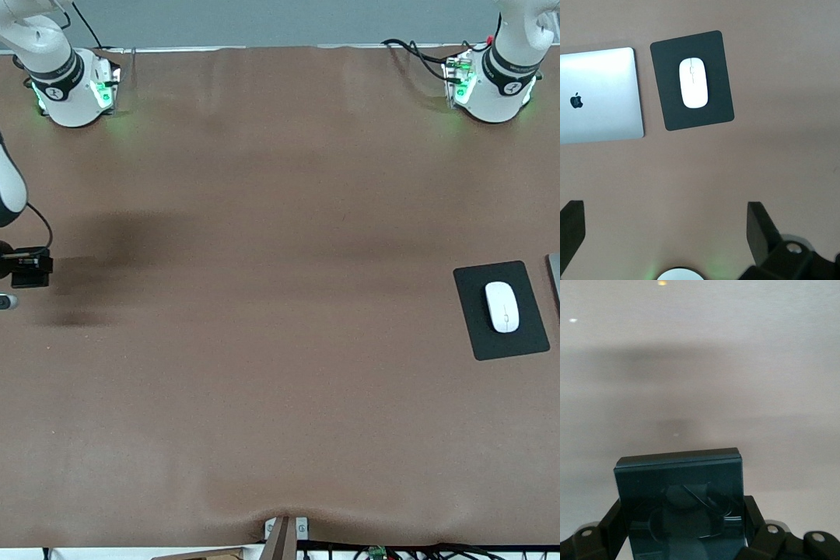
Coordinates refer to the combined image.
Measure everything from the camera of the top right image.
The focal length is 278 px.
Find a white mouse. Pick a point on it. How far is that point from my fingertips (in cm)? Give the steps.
Where the fingertips would meet: pixel (665, 216), depth ≈ 16.4 cm
White mouse: pixel (694, 82), depth ≈ 62.1 cm
Ahead = object depth − fingertip depth = 62.1 − 16.4 = 45.7 cm
Right of the fingertips ≈ 3.6 cm
Down from the fingertips ≈ -12.8 cm
Straight-line distance = √(ahead² + right² + down²) = √(45.7² + 3.6² + (-12.8)²) = 47.6 cm
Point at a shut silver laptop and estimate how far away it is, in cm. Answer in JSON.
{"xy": [576, 98], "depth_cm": 65.2}
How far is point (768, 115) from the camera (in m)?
0.64
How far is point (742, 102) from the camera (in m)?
0.64
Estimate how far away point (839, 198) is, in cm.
66.6
